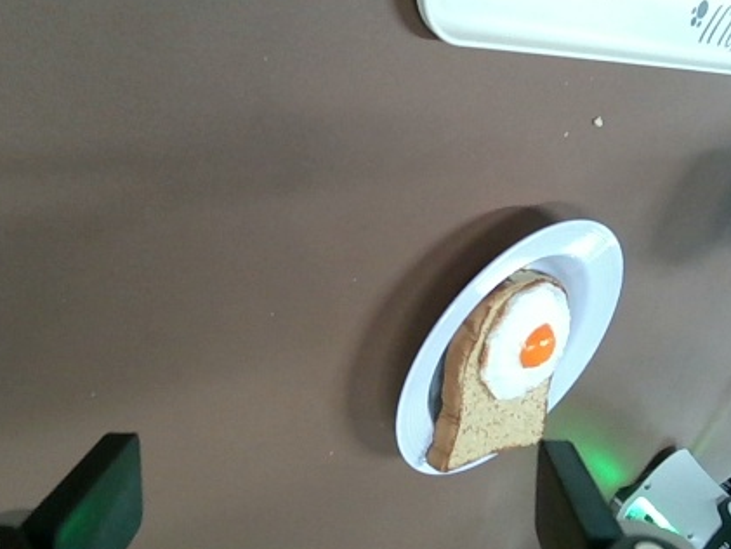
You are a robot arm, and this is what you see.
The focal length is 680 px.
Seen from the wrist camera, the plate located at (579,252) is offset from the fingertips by 14.9 centimetres right.
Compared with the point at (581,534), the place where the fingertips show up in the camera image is higher.
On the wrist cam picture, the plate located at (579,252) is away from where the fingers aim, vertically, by 1.3 centimetres up.
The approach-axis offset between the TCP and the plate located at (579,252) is 31.3 centimetres.
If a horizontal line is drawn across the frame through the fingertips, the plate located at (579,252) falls above it.
